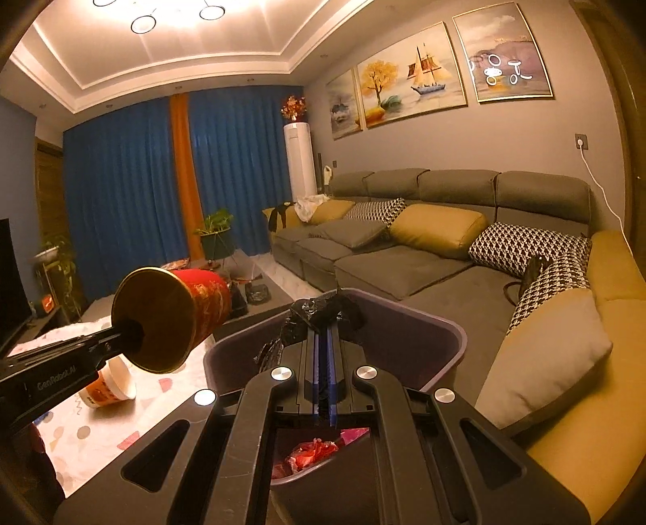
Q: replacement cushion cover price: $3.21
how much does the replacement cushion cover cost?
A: the replacement cushion cover costs $3.21.
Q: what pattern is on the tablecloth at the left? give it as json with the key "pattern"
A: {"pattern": "dots"}
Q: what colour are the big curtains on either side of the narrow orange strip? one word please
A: blue
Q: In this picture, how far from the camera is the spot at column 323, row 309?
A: roughly 12.1 cm
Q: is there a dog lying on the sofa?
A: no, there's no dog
